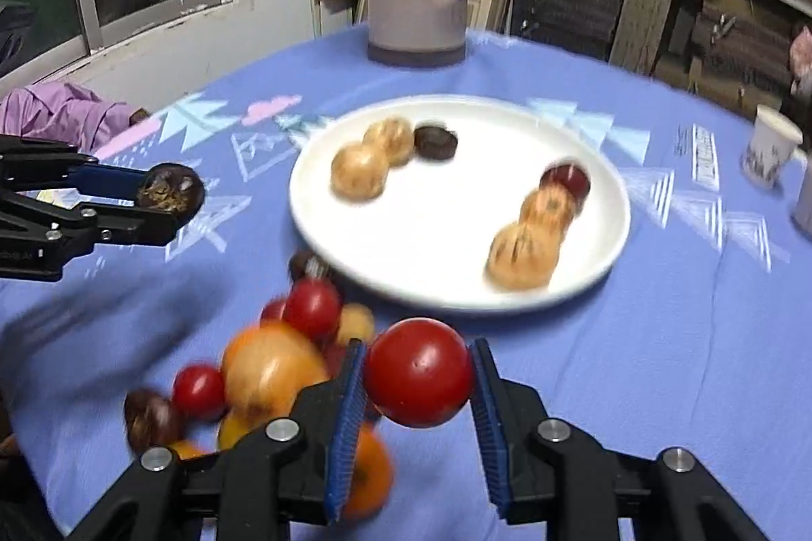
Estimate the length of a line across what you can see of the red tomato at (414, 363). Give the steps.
Actual size ≈ 3.0 cm
Endpoints: (400, 322), (436, 426)
Size in the image = √((436 - 400)² + (426 - 322)²) = 110 px
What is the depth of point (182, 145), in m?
0.410
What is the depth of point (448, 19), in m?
0.538
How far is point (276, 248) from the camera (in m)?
0.293
